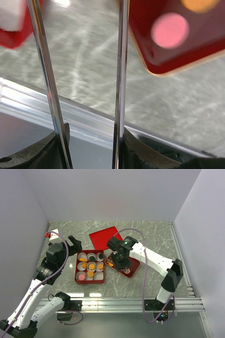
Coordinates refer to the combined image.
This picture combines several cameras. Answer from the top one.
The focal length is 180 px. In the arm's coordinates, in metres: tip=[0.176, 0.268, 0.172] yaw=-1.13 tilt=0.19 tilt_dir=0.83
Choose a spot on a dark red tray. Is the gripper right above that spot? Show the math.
Dark red tray: pixel (185, 60)
Going straight down, the gripper lands at: (103, 51)
Gap right in the image ~ 0.122 m
Gap up in the image ~ -0.007 m
Image right, in the arm's axes = (cos(yaw), sin(yaw)) = (cos(-1.13), sin(-1.13)) = (0.427, -0.904)
Image up, in the arm's axes = (-sin(yaw), cos(yaw)) = (0.904, 0.427)
Move = gap right * image right + gap up * image up = 0.122 * (0.427, -0.904) + (-0.007) * (0.904, 0.427) = (0.046, -0.113) m
Target = tip + move = (0.176, 0.268) + (0.046, -0.113) = (0.222, 0.155) m
Length of the move = sqrt(0.046**2 + (-0.113)**2) = 0.122 m
Lined up (within 0.02 m)? 0.122 >= 0.02, so no
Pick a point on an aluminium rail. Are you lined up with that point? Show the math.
Aluminium rail: pixel (19, 95)
Going straight down, the gripper lands at: (103, 51)
Gap right in the image ~ -0.163 m
Gap up in the image ~ -0.092 m
Image right, in the arm's axes = (cos(yaw), sin(yaw)) = (cos(-1.13), sin(-1.13)) = (0.427, -0.904)
Image up, in the arm's axes = (-sin(yaw), cos(yaw)) = (0.904, 0.427)
Move = gap right * image right + gap up * image up = -0.163 * (0.427, -0.904) + (-0.092) * (0.904, 0.427) = (-0.153, 0.108) m
Target = tip + move = (0.176, 0.268) + (-0.153, 0.108) = (0.023, 0.376) m
Length of the move = sqrt((-0.153)**2 + 0.108**2) = 0.187 m
Lined up (within 0.02 m)? 0.187 >= 0.02, so no
